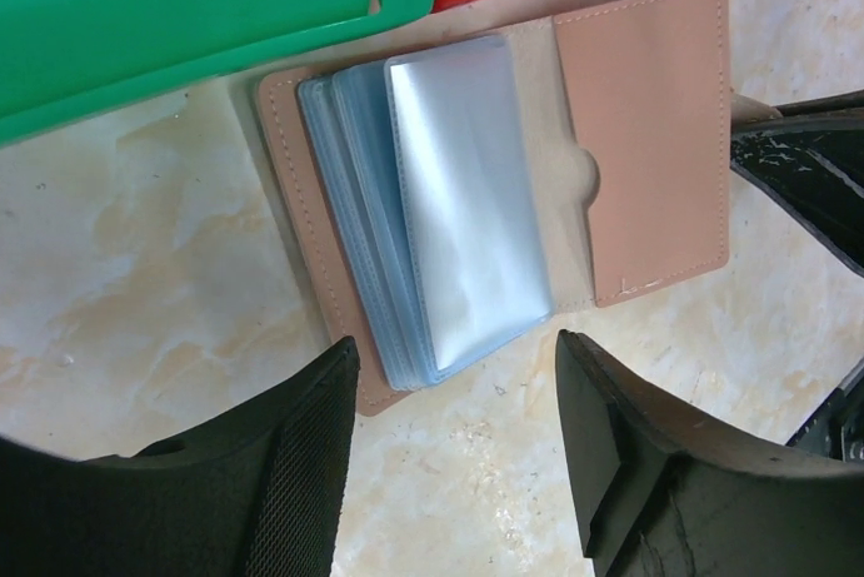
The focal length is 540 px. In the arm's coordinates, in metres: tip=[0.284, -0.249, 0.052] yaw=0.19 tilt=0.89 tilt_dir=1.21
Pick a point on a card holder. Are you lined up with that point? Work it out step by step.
Card holder: at (620, 63)
Spot straight below the gripper: (431, 332)
Error right in the image ≈ 0.063 m
Error up in the image ≈ 0.085 m
Image right, in the arm's axes = (cos(yaw), sin(yaw)) = (cos(0.19), sin(0.19)) = (0.982, 0.189)
Image up, in the arm's axes = (-sin(yaw), cos(yaw)) = (-0.189, 0.982)
Move = error right × image right + error up × image up = 0.063 × (0.982, 0.189) + 0.085 × (-0.189, 0.982) = (0.046, 0.095) m
Target = tip + move = (0.284, -0.249) + (0.046, 0.095) = (0.330, -0.154) m
Distance to move = √(0.046² + 0.095²) = 0.106 m
Lined up (within 0.02 m)? 0.106 ≥ 0.02, so no
